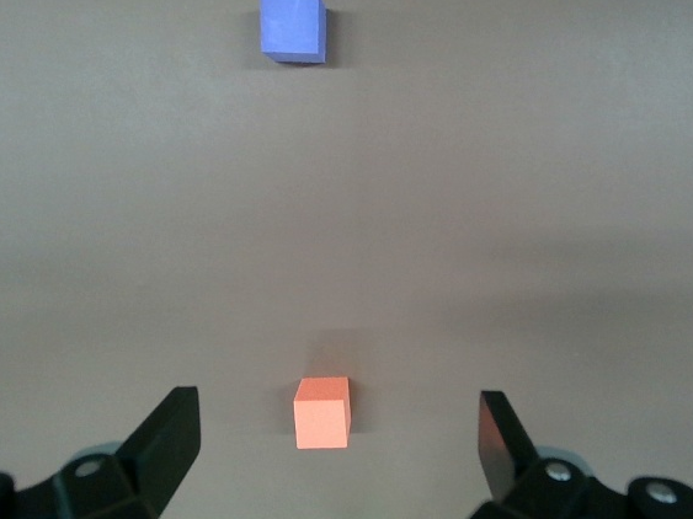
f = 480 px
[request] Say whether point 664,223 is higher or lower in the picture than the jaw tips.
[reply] higher
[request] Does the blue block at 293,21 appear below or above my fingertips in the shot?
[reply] above
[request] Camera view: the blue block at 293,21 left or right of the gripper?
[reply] left
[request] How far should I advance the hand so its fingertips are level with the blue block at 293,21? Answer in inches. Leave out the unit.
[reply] 13.6
